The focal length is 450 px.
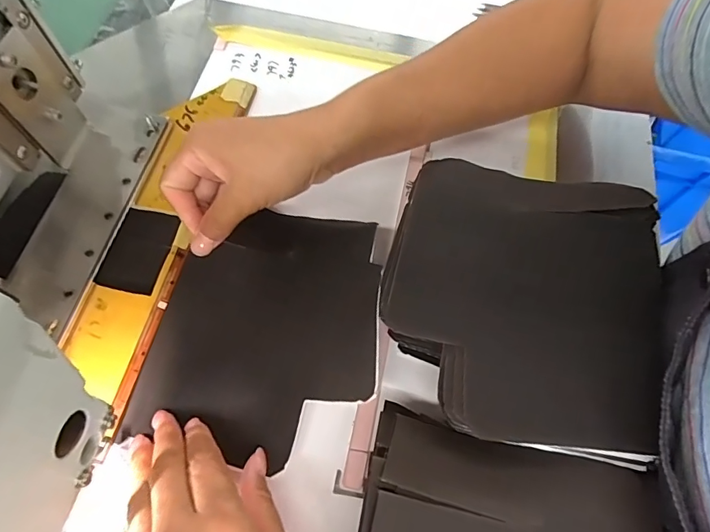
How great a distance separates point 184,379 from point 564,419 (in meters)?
0.221

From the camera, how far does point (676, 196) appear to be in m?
0.517

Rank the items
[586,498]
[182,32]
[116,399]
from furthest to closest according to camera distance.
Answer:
[182,32] → [116,399] → [586,498]

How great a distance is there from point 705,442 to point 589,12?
27.8 cm

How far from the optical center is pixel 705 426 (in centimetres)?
20.1

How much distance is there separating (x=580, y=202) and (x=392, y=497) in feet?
0.684

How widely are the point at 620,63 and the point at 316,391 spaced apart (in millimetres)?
300

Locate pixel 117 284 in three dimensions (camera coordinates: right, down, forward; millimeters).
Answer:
(-163, 13, 310)

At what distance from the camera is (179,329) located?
296 millimetres

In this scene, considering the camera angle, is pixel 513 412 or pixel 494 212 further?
pixel 494 212

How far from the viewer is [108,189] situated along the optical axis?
329mm

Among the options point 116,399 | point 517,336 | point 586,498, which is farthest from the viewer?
point 116,399

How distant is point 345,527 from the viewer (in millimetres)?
262

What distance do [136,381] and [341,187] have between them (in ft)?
0.637

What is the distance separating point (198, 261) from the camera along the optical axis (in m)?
0.312

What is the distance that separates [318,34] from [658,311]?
1.216 ft

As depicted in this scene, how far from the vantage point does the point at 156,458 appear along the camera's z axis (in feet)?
0.772

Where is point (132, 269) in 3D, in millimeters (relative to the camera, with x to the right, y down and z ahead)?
(-156, 2, 316)

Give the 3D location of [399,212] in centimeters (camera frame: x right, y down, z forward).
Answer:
(3.6, -4.2, 34.9)

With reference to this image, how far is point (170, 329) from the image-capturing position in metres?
0.298

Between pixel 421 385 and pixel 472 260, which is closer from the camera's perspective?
pixel 472 260

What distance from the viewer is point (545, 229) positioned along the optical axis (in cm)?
26.7

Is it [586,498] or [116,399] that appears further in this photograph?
[116,399]
